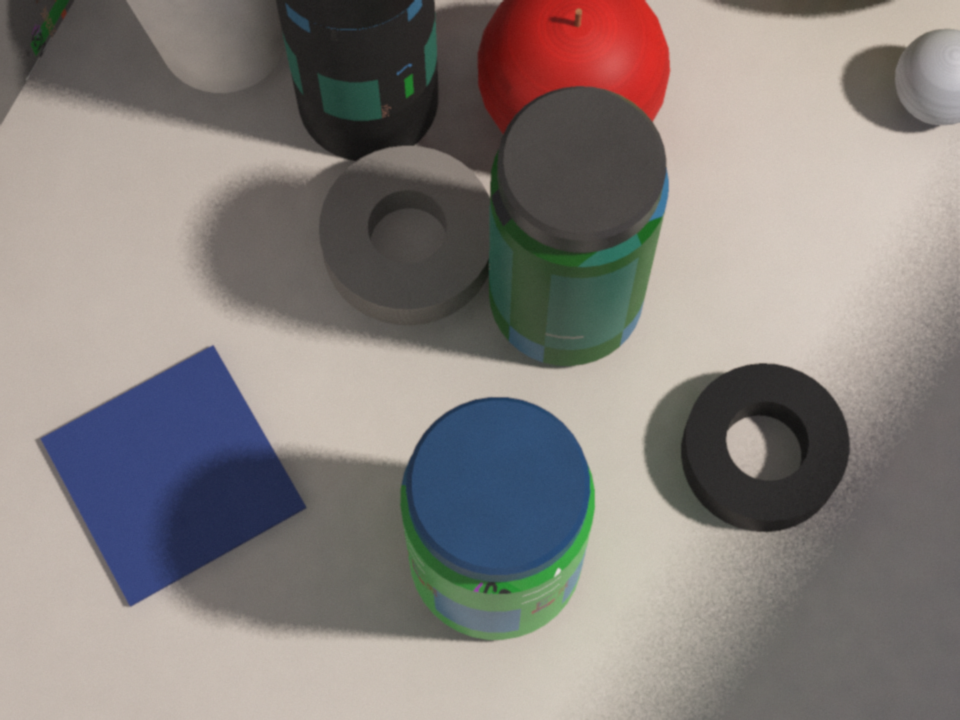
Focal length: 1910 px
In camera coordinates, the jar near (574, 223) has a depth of 65 centimetres.
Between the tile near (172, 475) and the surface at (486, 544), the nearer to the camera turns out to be the surface at (486, 544).
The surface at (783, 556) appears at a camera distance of 75 centimetres.
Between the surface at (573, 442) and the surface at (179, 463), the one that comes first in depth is the surface at (573, 442).
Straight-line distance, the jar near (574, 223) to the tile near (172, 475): 21 centimetres.
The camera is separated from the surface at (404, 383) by 77 centimetres.
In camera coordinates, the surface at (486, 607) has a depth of 67 centimetres.
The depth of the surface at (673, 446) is 76 centimetres.
